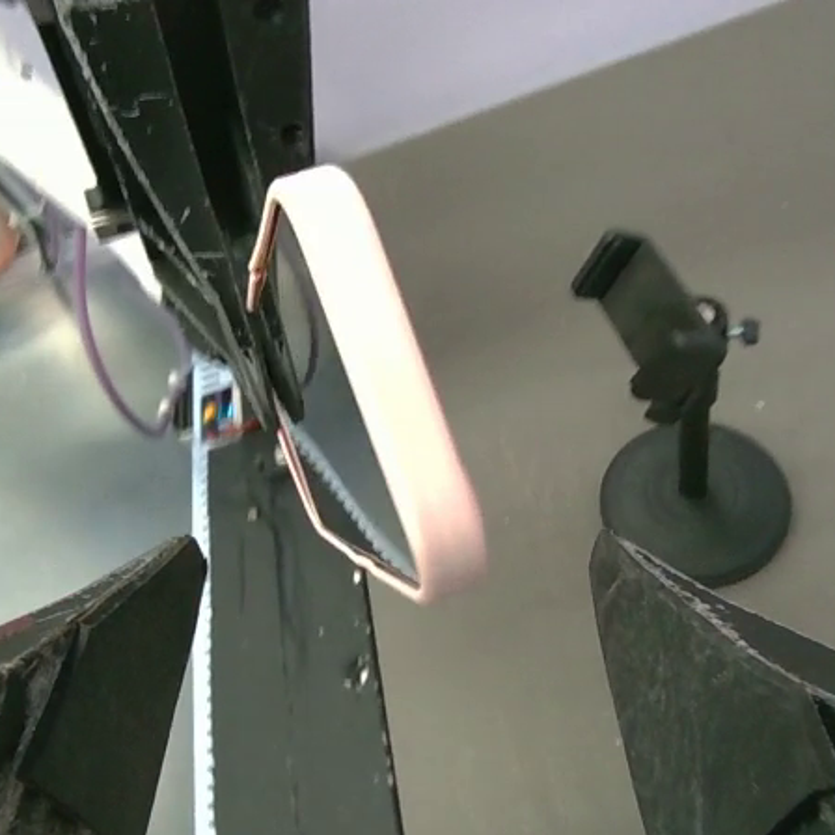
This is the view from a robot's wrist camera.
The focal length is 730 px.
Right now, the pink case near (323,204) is 0.070 m from the gripper tips.
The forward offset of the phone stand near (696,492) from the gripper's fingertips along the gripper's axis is 0.182 m.
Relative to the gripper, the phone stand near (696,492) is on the right.
